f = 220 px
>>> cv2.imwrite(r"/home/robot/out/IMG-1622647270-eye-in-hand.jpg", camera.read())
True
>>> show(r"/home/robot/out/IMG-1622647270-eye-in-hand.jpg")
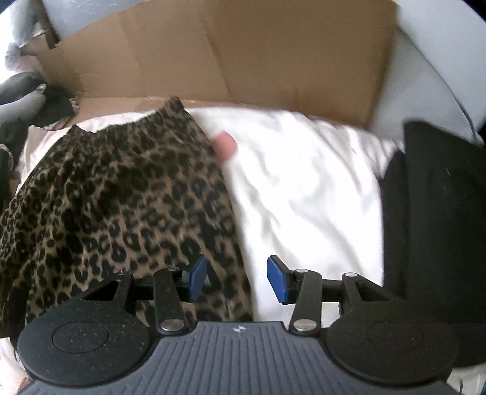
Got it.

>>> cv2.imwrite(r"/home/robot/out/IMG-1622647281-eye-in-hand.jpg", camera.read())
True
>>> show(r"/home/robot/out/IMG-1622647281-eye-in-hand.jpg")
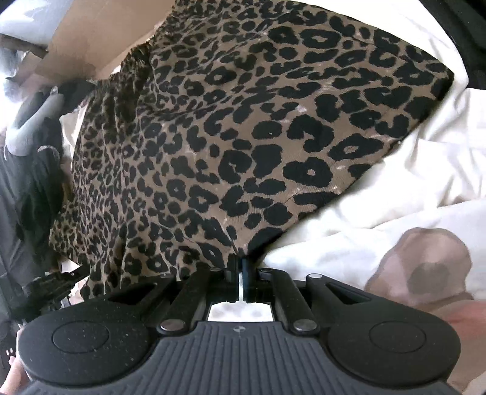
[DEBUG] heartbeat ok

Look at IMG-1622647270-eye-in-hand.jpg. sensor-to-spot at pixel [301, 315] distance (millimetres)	62
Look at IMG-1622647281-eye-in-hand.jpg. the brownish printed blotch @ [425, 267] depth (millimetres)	96
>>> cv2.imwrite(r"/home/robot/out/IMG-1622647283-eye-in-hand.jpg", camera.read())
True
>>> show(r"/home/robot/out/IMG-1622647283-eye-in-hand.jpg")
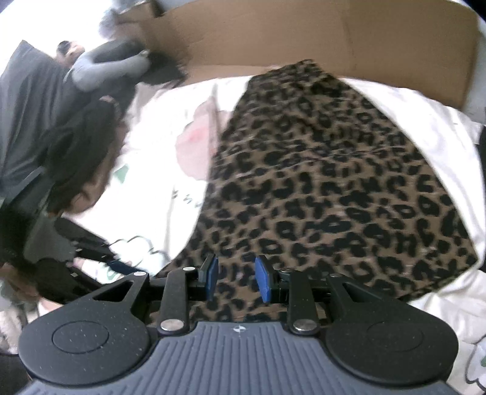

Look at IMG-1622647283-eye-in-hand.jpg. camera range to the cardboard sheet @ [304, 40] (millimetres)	340
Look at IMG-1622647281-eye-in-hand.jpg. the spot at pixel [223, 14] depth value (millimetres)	203
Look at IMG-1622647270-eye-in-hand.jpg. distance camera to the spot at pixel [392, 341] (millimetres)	44
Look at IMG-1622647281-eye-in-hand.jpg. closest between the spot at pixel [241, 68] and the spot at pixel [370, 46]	spot at pixel [370, 46]
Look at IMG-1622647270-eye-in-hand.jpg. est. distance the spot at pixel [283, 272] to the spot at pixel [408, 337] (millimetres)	64
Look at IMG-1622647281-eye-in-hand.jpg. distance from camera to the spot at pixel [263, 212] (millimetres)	165
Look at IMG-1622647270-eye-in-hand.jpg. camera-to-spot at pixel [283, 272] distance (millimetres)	101
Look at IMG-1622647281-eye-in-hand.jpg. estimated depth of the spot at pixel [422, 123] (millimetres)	107
